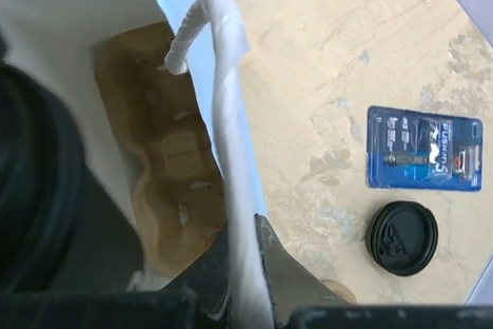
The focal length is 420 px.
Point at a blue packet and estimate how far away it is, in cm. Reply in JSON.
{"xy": [417, 151], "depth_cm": 54.5}
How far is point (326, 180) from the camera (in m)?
0.500
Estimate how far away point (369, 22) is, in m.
0.527
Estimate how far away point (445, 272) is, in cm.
56.5
